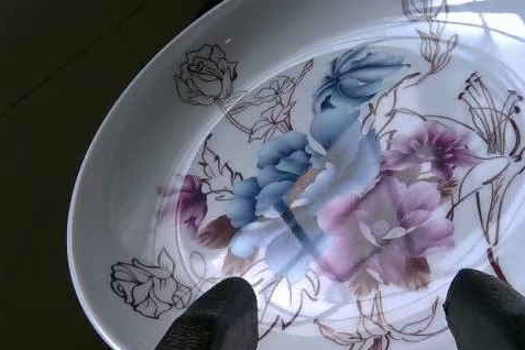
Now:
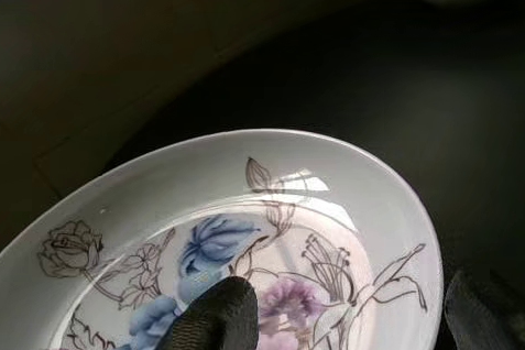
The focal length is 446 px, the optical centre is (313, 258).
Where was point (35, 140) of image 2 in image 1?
out of view
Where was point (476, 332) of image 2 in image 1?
on the gripper
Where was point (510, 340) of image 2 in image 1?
on the gripper
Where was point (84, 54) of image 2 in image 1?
out of view
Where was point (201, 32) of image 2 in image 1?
out of view
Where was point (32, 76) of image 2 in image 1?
out of view
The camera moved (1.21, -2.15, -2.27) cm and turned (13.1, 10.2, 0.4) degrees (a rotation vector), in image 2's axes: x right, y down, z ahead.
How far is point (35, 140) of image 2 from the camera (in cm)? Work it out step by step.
Match in image 1: out of view, so can't triangulate
Depth by eye ≈ 33.3 cm
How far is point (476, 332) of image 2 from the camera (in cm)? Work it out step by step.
Match in image 1: it moves with the camera, so can't triangulate
Depth by eye ≈ 8.9 cm
